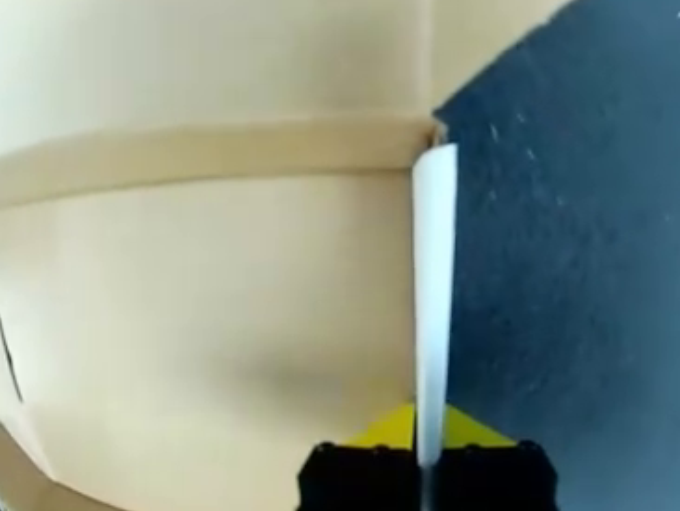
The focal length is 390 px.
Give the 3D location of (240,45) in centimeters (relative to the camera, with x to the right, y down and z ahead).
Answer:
(-2.8, -5.2, 8.7)

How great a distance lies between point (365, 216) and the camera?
9.2cm

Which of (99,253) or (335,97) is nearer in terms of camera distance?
(335,97)

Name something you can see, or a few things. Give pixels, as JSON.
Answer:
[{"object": "upright side wall", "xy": [433, 249]}]

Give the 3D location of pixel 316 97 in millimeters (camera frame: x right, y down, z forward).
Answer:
(-7, -37, 86)

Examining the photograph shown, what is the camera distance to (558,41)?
0.262 feet

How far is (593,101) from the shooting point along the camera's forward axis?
3.17 inches

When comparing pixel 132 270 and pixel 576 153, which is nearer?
pixel 576 153

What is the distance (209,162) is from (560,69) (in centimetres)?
9.3

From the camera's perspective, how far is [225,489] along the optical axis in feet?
0.377

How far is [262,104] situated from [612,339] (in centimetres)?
11.3

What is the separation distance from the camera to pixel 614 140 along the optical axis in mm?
81

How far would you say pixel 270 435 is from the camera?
4.27 inches

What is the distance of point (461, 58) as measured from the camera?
0.280ft

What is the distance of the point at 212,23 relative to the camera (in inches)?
3.45

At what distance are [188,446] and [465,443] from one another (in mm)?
92
